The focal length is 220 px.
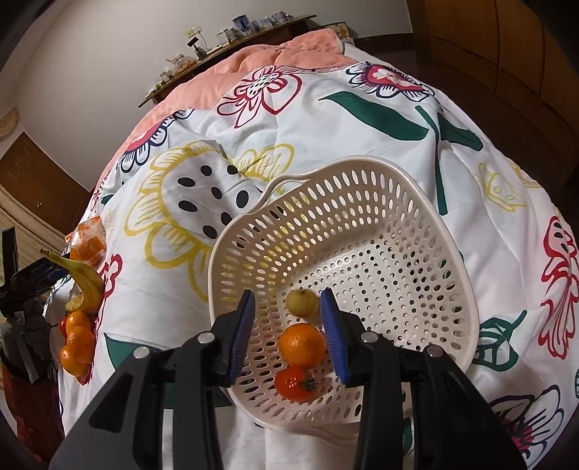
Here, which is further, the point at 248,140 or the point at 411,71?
the point at 411,71

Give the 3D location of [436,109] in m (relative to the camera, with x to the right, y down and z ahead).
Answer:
(0.203, -0.178, 0.215)

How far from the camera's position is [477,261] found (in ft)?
0.415

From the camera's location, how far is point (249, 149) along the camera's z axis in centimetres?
30.1

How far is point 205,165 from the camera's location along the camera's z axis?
265 millimetres

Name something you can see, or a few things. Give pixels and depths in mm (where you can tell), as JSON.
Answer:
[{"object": "yellow-green fruit", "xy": [303, 302], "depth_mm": 173}, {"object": "banana", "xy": [88, 282]}, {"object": "bag", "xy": [88, 242]}, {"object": "tomato", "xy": [296, 383], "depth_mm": 129}, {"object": "white perforated basket", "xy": [427, 231], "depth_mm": 115}]

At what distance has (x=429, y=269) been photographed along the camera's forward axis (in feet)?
0.414

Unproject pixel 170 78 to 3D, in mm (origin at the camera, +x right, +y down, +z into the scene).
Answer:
(-1283, -1767, 1720)

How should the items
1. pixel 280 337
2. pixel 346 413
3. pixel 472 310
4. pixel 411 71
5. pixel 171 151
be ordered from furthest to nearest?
pixel 411 71 → pixel 171 151 → pixel 280 337 → pixel 346 413 → pixel 472 310

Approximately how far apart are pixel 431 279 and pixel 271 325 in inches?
5.33

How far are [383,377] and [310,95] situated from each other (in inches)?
13.08

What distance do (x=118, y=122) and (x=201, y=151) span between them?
3.157 metres

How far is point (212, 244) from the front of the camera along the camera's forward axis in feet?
0.658

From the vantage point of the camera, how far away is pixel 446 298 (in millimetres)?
105

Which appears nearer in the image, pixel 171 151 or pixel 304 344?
pixel 304 344

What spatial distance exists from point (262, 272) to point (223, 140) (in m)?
0.246

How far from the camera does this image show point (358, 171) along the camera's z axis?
0.485ft

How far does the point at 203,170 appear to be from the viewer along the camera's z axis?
0.257 meters
